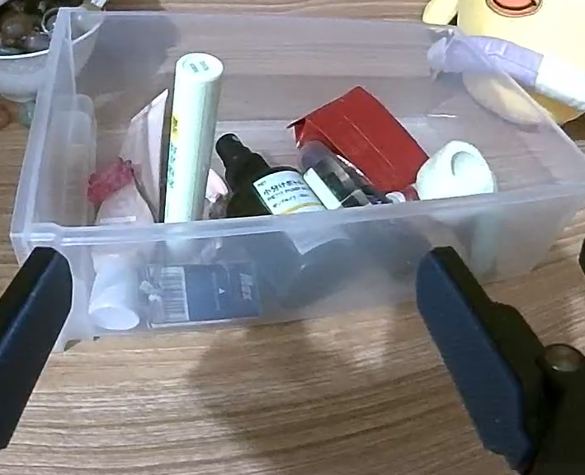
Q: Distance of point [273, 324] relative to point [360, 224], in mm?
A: around 75 mm
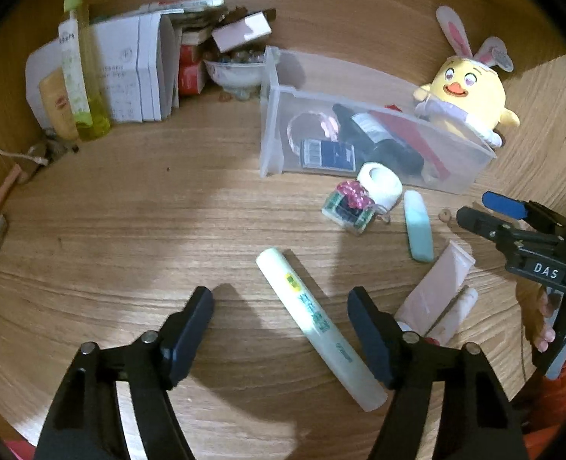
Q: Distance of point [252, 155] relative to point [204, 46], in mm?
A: around 190 mm
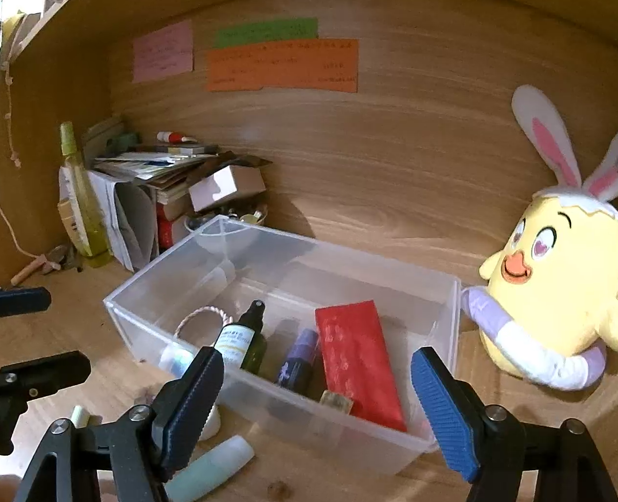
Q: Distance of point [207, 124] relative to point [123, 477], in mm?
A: around 435 mm
